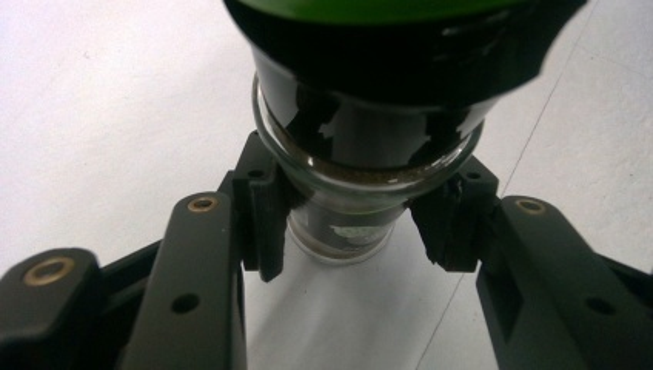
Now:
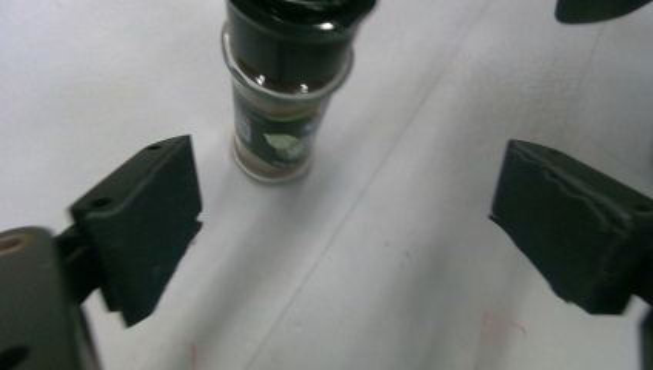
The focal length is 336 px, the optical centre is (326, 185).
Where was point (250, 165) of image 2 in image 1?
[313, 247]
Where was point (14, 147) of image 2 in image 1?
[38, 233]
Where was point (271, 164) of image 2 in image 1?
[341, 249]
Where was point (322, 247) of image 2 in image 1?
[414, 351]
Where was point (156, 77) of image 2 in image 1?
[193, 131]
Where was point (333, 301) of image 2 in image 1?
out of view
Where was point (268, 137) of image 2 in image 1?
[338, 229]
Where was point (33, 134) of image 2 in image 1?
[58, 216]
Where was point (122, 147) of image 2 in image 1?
[155, 223]
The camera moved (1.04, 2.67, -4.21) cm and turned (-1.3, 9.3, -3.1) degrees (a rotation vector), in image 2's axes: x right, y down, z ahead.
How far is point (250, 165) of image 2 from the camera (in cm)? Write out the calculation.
In image 1: (313, 247)
Lens distortion: small
Corrected for the turn = (313, 247) rotated by (1.3, -9.3, 3.1) degrees = (255, 238)
Disparity in y = 238 - 165 = 73 px
Pixels from centre = 238 - 185 = 53 px
Depth = (focal length * move down - pixels from centre * move ahead) / disparity = (336 * 2.67 - 53 * (-4.21)) / 73 = (897.12 - (-223.13)) / 73 = 1120.25 / 73 = 15.3 cm
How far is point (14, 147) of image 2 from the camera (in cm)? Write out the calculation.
In image 1: (38, 233)
Lens distortion: small
Corrected for the turn = (38, 233) rotated by (1.3, -9.3, 3.1) degrees = (-75, 213)
Disparity in x = -75 - 14 = -89 px
Pixels from centre = -75 - 326 = -401 px
Depth = (focal length * move right - pixels from centre * move ahead) / disparity = (336 * 1.04 - (-401) * (-4.21)) / (-89) = (349.44 - 1688.21) / (-89) = -1338.77 / (-89) = 15.0 cm
